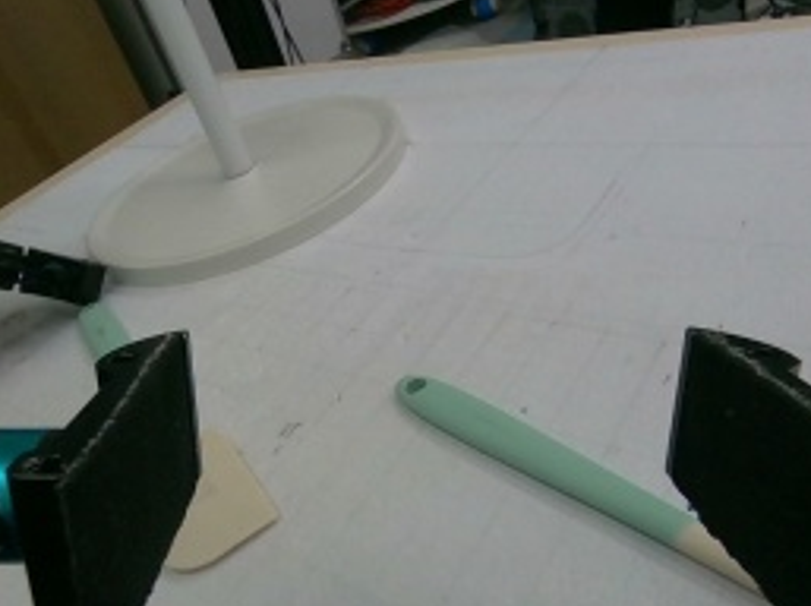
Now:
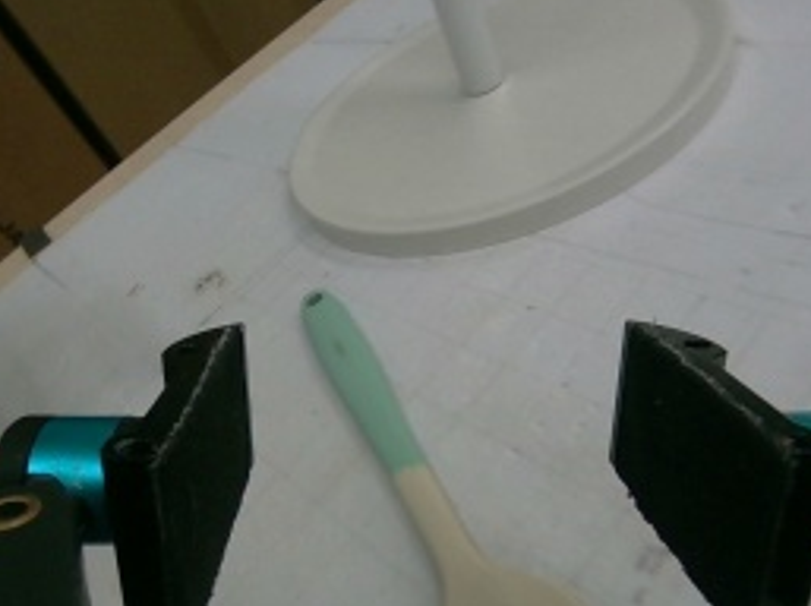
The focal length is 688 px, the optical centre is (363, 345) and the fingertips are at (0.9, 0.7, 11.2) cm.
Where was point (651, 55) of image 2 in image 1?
[348, 149]
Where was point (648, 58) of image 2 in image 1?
[346, 151]
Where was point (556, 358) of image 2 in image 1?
[256, 334]
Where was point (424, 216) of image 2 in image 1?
[182, 255]
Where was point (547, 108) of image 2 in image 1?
[278, 184]
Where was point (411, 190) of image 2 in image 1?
[177, 240]
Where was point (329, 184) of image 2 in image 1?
[120, 239]
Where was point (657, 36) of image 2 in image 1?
[353, 137]
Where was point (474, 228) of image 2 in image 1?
[216, 260]
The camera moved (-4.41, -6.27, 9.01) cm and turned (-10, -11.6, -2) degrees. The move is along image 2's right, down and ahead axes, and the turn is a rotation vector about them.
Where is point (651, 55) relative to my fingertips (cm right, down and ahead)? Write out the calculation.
In image 1: (348, 149)
Lens distortion: small
With the camera's turn undone = (348, 149) rotated by (10, 11.6, 2) degrees = (503, 8)
Shift in x = 503 − 651 = -148 px
Pixels from centre = 503 − 363 = 140 px
Depth = (focal length × move right − pixels from centre × move ahead) ÷ shift = (688 × (-4.41) − 140 × 9.01) ÷ (-148) = (-3034.08 − 1261.4) ÷ (-148) = -4295.48 ÷ (-148) = 29.0 cm
Right of the camera ≈ 12.2 cm
Down from the camera ≈ -12.4 cm
From the fingertips = (right, down, depth) − fingertips = (12.2, -12.4, 29.0) − (0.9, 0.7, 11.2) = (11.3, -13.1, 17.8) cm
Is that point where the fingertips would close? no
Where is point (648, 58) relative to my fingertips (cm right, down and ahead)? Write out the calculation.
In image 1: (346, 151)
Lens distortion: small
With the camera's turn undone = (346, 151) rotated by (10, 11.6, 2) degrees = (500, 10)
Shift in x = 500 − 648 = -148 px
Pixels from centre = 500 − 363 = 137 px
Depth = (focal length × move right − pixels from centre × move ahead) ÷ shift = (688 × (-4.41) − 137 × 9.01) ÷ (-148) = (-3034.08 − 1234.37) ÷ (-148) = -4268.45 ÷ (-148) = 28.8 cm
Right of the camera = (x − centre x) × depth ÷ focal length = (648 − 363) × 28.8 ÷ 688 = 11.9 cm
Down from the camera = (y − centre y) × depth ÷ focal length = (58 − 345) × 28.8 ÷ 688 = -12.0 cm
From the fingertips = (right, down, depth) − fingertips = (11.9, -12.0, 28.8) − (0.9, 0.7, 11.2) = (11.0, -12.7, 17.6) cm
Is that point where the fingertips would close? no
